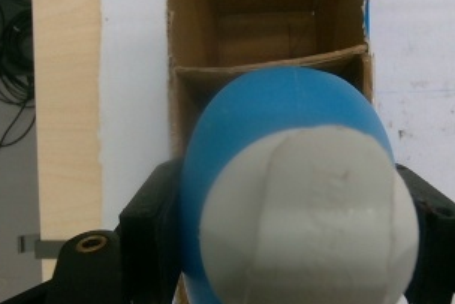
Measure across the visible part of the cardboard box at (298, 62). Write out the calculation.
True span ≈ 9.6 cm
Edge pixels: (169, 66), (371, 61)
Span in the image = √((371 − 169)² + (66 − 61)²) = 202 px
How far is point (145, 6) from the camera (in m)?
0.335
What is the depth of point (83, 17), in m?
0.349
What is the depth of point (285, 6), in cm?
30.9
